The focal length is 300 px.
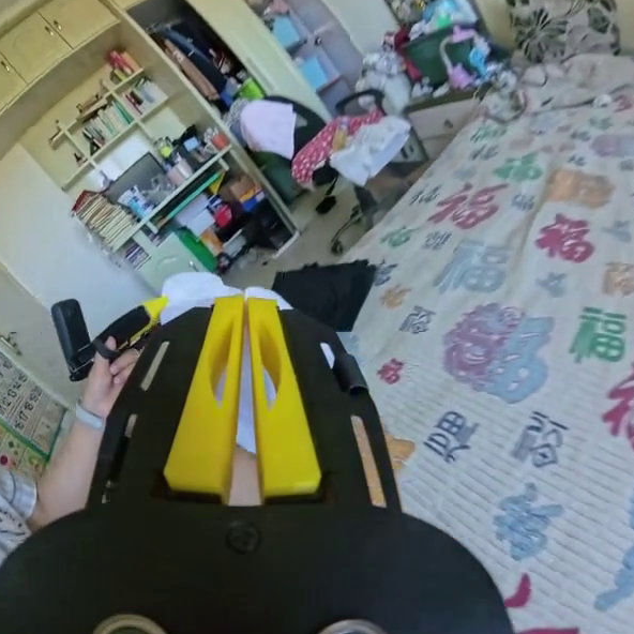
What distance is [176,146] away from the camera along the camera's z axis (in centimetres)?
193.3

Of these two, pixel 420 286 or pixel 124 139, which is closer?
pixel 420 286

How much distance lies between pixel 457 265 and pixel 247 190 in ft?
6.009

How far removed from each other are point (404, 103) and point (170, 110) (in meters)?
1.815

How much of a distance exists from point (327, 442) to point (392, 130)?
1.517m

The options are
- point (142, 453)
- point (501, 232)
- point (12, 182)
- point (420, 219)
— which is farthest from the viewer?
point (12, 182)

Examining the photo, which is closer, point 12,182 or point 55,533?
point 55,533

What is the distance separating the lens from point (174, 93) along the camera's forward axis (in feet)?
5.639

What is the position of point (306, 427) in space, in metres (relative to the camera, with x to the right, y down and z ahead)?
(-0.002, 0.027, 0.072)

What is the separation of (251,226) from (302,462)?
2388mm

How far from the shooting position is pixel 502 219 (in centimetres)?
60.2

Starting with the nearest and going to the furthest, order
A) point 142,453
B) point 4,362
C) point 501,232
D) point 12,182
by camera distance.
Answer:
1. point 142,453
2. point 501,232
3. point 4,362
4. point 12,182

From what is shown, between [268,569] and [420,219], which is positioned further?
[420,219]

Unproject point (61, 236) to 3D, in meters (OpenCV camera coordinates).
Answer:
(-2.055, -0.672, 1.823)

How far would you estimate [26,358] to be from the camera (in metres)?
1.313

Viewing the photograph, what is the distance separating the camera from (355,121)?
1411mm

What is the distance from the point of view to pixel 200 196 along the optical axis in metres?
2.104

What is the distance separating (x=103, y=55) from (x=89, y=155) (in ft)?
2.910

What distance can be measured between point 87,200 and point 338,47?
228.5cm

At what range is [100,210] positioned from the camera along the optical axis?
1.567 metres

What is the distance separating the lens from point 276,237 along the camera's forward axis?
2.223 m

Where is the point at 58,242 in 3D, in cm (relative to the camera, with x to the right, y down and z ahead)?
(-208.9, -61.9, 182.2)

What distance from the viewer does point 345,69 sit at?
6.738ft
